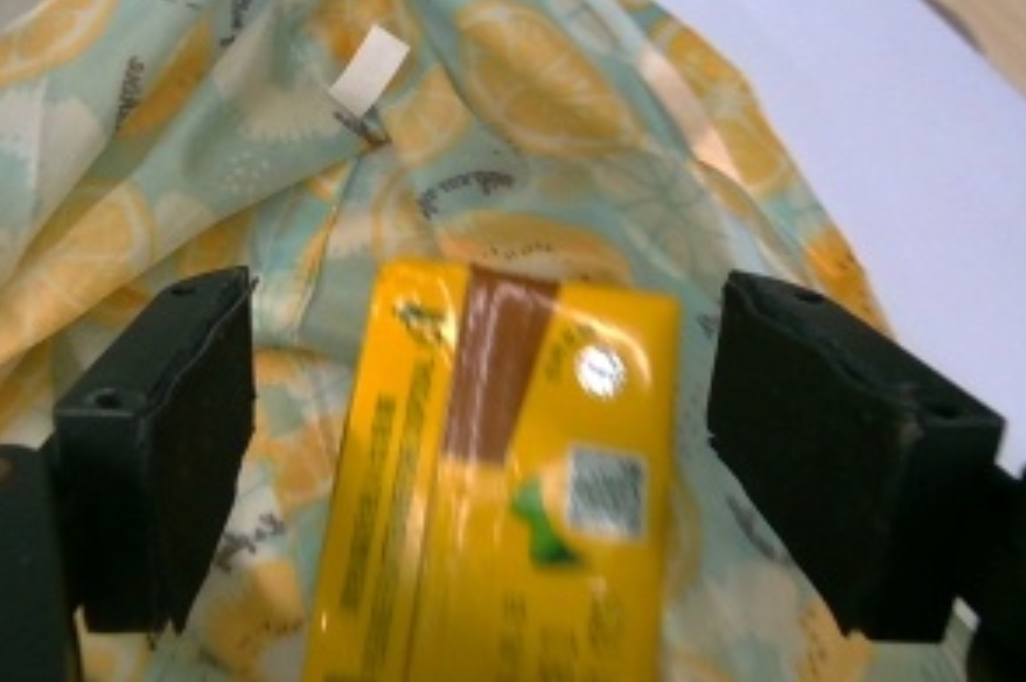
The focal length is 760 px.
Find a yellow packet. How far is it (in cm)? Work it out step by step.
Location: (505, 487)
Edge pixels: (341, 468), (665, 495)
Span in the image = sqrt((665 - 341)^2 + (495 - 468)^2) = 325 px
Actual span ≈ 4.0 cm
Distance from the camera = focal length * actual span / span in the image = 760 * 4.0 / 325 = 9.4 cm
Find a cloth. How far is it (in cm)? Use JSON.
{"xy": [19, 246], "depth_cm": 14.5}
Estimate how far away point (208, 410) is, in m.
0.081
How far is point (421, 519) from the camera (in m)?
0.092
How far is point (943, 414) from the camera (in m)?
0.069
